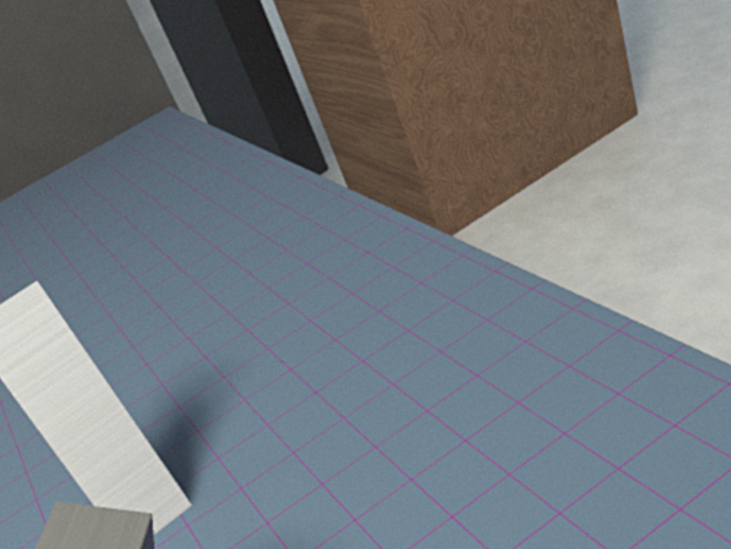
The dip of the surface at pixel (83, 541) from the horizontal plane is 25°.
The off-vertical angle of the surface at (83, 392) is 14°.
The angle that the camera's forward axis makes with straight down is 60°.
